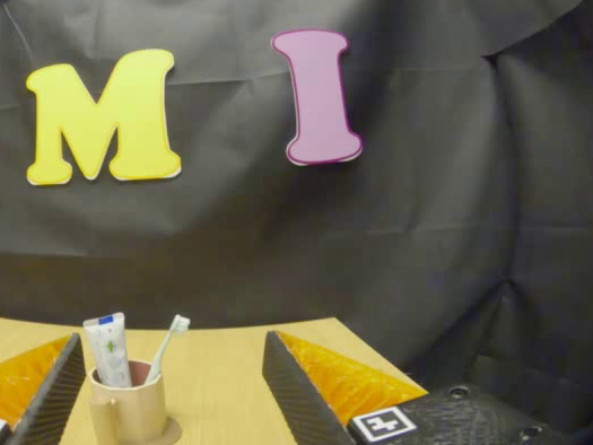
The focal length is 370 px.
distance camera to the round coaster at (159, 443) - 12.1 inches.
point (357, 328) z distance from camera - 28.3 inches.
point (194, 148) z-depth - 25.9 inches.
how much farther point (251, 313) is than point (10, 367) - 24.3 inches.
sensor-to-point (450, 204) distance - 26.9 inches.
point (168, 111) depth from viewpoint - 25.8 inches.
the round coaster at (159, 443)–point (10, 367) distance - 12.1 inches.
